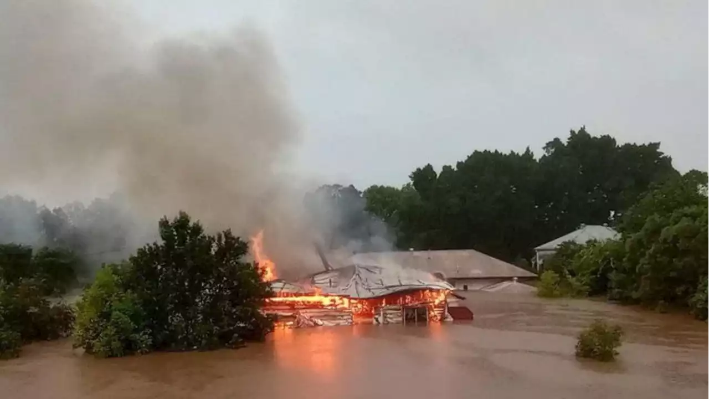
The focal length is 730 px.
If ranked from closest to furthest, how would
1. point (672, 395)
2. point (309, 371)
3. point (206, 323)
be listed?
point (672, 395) < point (309, 371) < point (206, 323)

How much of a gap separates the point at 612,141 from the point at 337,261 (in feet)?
169

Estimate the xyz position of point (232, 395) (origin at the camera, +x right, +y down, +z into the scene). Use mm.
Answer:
(-2329, 3733, 13898)

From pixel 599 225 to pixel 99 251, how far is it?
46.3 metres

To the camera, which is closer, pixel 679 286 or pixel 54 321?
pixel 54 321

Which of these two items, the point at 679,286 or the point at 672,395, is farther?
the point at 679,286

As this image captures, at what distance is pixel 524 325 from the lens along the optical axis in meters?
25.3

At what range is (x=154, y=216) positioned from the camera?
2945 centimetres

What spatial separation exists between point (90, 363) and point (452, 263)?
34.2 meters

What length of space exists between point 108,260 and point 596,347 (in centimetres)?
2546

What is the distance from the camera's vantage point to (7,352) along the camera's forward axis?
19766mm

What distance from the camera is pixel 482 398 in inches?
512

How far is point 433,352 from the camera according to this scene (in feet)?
61.1

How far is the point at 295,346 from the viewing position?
66.0 ft

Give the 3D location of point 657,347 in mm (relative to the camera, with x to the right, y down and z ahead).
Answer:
(8286, 4041, 19953)

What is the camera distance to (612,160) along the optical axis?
72.3m

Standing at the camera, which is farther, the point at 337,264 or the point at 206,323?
the point at 337,264

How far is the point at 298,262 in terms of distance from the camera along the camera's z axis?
2950 cm

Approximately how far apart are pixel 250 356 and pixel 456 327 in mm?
8440

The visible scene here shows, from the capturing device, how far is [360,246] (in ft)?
133

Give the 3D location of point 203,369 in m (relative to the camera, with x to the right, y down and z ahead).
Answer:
(-3.50, 3.95, 16.89)

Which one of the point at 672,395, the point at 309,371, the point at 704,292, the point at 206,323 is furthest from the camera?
the point at 704,292

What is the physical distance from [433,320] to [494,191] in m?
40.2
